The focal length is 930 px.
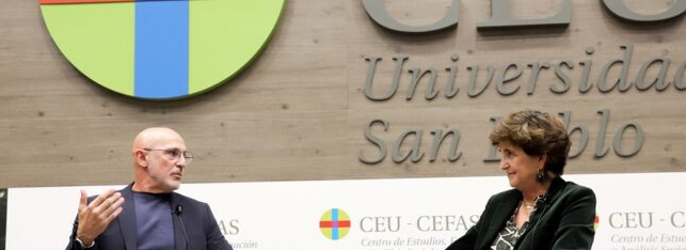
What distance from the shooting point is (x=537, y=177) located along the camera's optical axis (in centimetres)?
281

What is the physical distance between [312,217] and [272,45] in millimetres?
915

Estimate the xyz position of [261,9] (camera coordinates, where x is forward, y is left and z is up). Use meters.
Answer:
(4.64, 0.41, 0.58)

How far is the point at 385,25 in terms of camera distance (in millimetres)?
4581

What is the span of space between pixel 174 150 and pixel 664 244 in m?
2.33

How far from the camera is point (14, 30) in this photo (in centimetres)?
481

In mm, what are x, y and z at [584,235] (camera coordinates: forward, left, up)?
(2638, -685, -314)

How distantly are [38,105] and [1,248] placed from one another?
75 centimetres

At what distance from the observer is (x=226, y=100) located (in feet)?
15.2

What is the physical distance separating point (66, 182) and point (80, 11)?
2.87ft

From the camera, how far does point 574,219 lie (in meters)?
2.63

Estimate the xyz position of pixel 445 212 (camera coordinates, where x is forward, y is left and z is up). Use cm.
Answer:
(434, -48, -41)

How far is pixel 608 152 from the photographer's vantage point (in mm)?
4435

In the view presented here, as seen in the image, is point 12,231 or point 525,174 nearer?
point 525,174

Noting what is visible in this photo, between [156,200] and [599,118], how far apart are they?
2.28 m

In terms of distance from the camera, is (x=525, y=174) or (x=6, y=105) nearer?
(x=525, y=174)

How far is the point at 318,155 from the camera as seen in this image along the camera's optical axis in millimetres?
4567

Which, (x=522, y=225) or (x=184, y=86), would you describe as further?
(x=184, y=86)

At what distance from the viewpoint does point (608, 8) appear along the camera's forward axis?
4.51m

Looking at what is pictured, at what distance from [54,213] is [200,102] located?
0.89 meters

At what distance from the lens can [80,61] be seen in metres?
4.70
